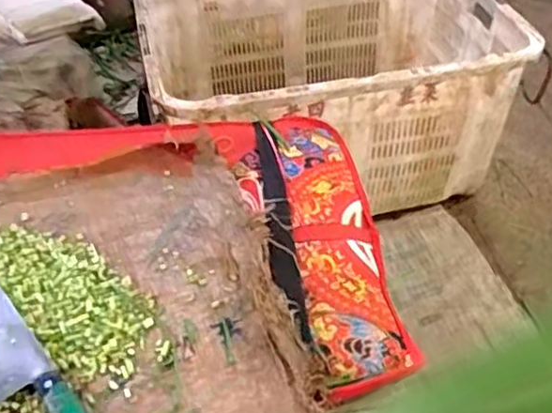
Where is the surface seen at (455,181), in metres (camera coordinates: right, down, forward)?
(0.360, -0.050, 1.279)

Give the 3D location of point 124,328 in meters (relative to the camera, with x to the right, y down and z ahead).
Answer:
(-0.161, 0.129, 0.684)

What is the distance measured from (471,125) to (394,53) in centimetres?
41.8

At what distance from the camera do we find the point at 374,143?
1160mm

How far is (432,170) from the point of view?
1.244 meters

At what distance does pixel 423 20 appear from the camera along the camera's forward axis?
148.0cm

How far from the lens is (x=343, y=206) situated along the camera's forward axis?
2.796 ft

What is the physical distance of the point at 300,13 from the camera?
1.449 metres

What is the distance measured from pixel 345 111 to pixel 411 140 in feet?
0.543

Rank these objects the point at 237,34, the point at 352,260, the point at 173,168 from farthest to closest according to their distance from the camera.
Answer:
the point at 237,34
the point at 173,168
the point at 352,260

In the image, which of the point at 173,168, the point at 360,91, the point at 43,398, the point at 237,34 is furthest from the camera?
the point at 237,34

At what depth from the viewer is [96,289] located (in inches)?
28.09

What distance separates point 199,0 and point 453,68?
0.562 metres

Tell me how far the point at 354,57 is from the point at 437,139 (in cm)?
44.4

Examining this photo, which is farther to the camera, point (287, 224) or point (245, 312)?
point (287, 224)

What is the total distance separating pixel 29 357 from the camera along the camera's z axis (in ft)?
2.149

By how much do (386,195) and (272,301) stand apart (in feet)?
2.092

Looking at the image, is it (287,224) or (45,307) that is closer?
(45,307)

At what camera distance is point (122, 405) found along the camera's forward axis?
0.621 meters

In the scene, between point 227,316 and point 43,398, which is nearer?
point 43,398

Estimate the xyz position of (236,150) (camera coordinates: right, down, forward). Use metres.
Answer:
(-0.058, -0.081, 0.925)

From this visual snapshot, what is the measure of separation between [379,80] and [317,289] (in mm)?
438

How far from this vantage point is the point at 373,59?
1535 mm
